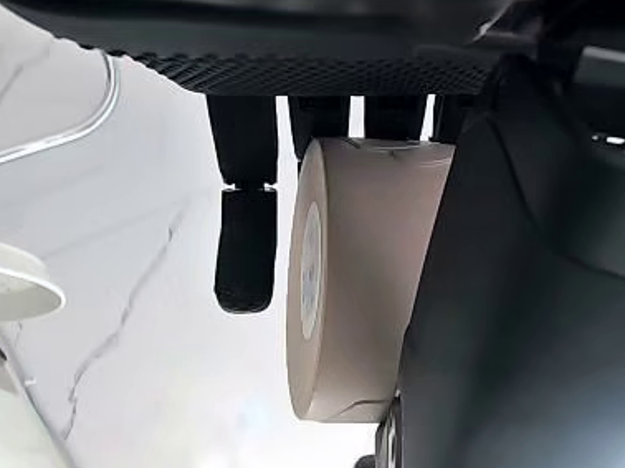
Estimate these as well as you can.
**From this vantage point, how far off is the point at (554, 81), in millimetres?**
57 millimetres

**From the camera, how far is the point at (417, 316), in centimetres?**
8.7 centimetres

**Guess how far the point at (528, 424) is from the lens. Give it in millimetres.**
72 millimetres

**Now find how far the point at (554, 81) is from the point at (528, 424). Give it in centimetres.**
4.8 centimetres

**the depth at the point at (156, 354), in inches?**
28.3 inches

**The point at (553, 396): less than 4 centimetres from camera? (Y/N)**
N

